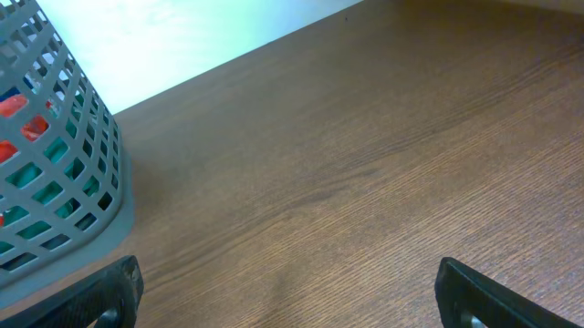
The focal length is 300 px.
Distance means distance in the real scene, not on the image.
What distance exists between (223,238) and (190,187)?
0.095 m

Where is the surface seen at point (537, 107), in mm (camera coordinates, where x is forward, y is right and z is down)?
(301, 254, -57)

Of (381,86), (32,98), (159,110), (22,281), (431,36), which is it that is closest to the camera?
(32,98)

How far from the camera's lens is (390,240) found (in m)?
0.240

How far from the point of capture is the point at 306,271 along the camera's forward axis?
24.1cm

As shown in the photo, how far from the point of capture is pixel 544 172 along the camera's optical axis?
0.812ft

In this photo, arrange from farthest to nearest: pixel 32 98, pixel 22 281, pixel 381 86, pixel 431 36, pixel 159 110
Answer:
pixel 159 110
pixel 431 36
pixel 381 86
pixel 22 281
pixel 32 98

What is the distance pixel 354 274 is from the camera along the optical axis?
9.01 inches

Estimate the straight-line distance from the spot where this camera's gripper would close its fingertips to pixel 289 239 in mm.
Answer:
175

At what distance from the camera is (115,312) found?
82mm

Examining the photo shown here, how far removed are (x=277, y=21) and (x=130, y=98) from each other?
324 mm

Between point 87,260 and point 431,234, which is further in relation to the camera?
point 87,260

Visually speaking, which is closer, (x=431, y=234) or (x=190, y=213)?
(x=431, y=234)

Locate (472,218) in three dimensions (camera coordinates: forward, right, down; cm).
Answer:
(23.6, 14.7, 4.5)

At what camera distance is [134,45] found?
0.511 meters

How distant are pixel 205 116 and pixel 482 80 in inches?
14.94

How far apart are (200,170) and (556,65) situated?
0.437m

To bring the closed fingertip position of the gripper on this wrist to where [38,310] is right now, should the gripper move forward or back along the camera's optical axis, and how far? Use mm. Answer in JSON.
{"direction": "back", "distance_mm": 34}

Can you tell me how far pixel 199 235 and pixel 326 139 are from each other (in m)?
0.175

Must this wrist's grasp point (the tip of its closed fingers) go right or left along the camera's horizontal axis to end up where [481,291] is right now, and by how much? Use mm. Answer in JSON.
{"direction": "right", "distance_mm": 48}

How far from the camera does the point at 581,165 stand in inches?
9.59

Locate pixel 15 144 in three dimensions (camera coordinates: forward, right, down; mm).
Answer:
(223, -209, -14)

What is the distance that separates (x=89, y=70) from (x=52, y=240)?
34.5 centimetres

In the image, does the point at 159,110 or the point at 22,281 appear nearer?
the point at 22,281

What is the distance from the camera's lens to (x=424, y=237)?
23.5 cm

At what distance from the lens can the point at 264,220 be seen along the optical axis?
28.9 centimetres

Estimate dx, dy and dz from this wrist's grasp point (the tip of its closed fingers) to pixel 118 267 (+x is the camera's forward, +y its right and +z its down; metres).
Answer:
(-0.012, -0.048, -0.005)
